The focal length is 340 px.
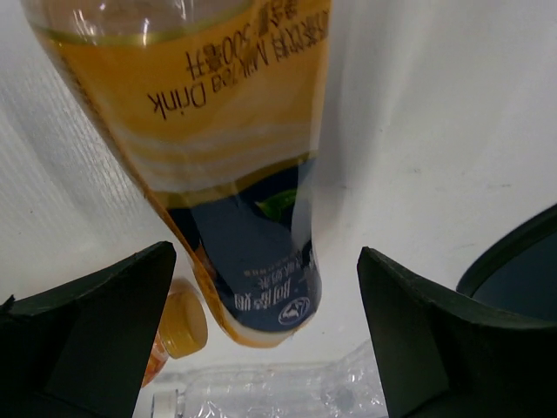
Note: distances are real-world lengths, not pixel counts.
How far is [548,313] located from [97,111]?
28.2 centimetres

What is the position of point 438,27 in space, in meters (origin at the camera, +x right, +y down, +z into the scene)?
(0.060, -0.069, 0.127)

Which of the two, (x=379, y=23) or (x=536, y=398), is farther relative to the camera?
(x=379, y=23)

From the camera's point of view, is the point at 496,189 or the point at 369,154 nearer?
the point at 369,154

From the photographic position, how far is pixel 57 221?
16.8 cm

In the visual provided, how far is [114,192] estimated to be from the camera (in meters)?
0.16

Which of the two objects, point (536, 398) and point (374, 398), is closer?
point (536, 398)

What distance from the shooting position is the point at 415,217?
0.21 m

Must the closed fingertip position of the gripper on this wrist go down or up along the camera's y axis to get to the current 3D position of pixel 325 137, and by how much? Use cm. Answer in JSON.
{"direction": "up", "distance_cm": 5.1}

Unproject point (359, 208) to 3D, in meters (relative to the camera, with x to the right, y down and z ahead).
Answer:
(0.047, -0.002, 0.199)

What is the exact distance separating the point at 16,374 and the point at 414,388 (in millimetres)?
89

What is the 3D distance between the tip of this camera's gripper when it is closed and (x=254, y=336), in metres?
0.04

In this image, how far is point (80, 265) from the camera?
19.7 centimetres

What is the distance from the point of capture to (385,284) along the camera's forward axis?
0.364ft

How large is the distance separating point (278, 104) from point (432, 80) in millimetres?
97

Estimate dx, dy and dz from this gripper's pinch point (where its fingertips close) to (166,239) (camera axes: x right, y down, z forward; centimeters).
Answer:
(-5.7, -0.2, 4.2)

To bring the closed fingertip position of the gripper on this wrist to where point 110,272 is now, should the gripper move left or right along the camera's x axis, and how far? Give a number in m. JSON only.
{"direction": "left", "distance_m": 0.046}

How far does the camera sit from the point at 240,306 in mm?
143

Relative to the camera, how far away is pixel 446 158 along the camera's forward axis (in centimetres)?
17.9

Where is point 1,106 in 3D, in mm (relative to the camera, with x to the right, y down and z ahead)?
(-100, -38, 122)

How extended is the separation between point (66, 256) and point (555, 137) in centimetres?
27.5

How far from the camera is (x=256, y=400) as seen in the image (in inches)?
17.09

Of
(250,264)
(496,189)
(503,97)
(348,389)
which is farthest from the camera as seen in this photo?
(348,389)

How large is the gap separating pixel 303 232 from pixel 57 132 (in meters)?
0.10

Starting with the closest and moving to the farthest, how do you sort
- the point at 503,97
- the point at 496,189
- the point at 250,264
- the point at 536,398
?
1. the point at 536,398
2. the point at 250,264
3. the point at 503,97
4. the point at 496,189

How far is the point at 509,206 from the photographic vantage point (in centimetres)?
22.3

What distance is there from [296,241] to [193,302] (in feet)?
0.43
